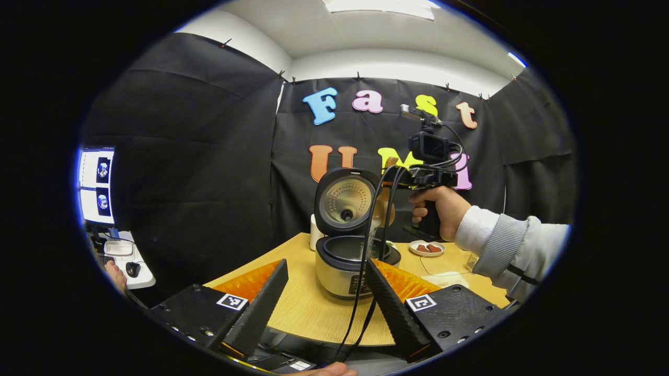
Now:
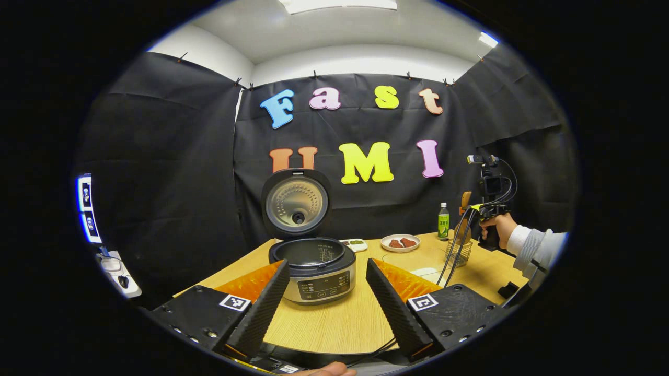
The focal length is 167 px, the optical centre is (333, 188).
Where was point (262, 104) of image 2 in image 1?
[305, 99]
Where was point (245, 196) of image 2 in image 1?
[280, 187]
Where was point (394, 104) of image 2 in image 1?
[433, 114]
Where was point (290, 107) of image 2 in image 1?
[333, 106]
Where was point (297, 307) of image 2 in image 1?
[335, 301]
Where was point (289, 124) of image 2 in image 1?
[330, 122]
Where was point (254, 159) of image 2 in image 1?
[293, 152]
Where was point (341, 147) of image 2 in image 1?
[379, 150]
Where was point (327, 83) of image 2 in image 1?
[370, 86]
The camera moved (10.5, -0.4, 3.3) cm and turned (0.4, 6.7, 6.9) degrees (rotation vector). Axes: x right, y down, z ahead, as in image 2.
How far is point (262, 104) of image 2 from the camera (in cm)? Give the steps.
In image 1: (305, 99)
Lens distortion: too large to triangulate
Depth by eye ≈ 104.2 cm
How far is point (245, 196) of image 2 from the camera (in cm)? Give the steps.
In image 1: (280, 187)
Lens distortion: too large to triangulate
Depth by eye ≈ 99.5 cm
